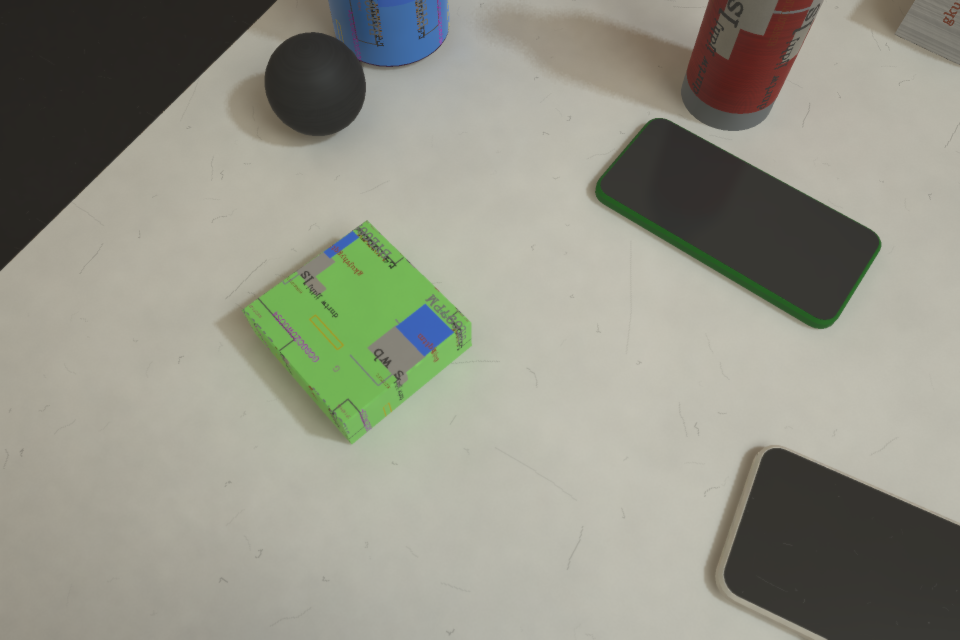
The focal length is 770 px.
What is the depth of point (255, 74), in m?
0.485
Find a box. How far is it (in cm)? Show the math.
Pixel: (359, 329)
Edges: (308, 262), (415, 391)
Apparent size = √((415 − 308)² + (391 − 262)²) = 168 px
True size ≈ 8.4 cm
Depth = focal length × true size / apparent size = 770 × 8.4 / 168 = 38.5 cm
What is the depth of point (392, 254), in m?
0.391
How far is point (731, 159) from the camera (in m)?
0.444
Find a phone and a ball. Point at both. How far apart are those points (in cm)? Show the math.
Phone: pixel (740, 221), depth ≈ 42.4 cm
Ball: pixel (315, 84), depth ≈ 41.6 cm
Offset in the image plane ≈ 24.2 cm
Depth offset = 42.4 − 41.6 = 0.8 cm
Total distance = √(offset in the image plane² + depth offset²) = √(24.2² + 0.8²) = 24.2 cm
